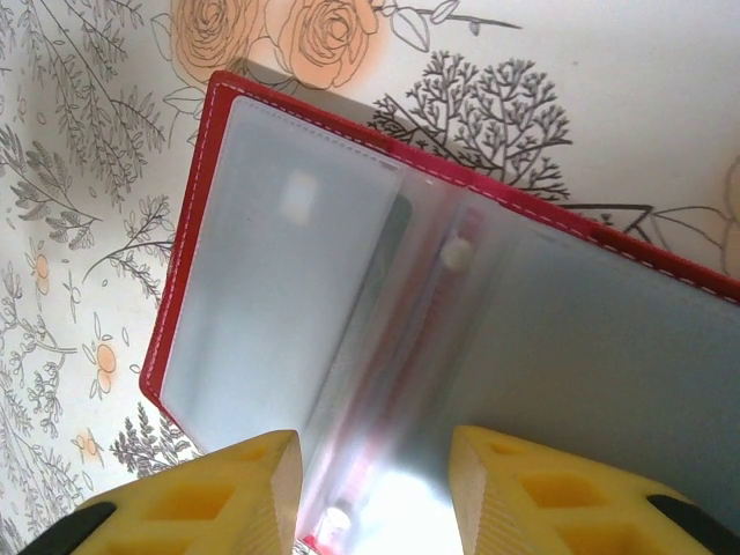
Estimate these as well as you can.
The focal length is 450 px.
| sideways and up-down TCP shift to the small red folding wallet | Left 0 centimetres, up 3 centimetres. |
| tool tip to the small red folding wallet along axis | 2 centimetres. |
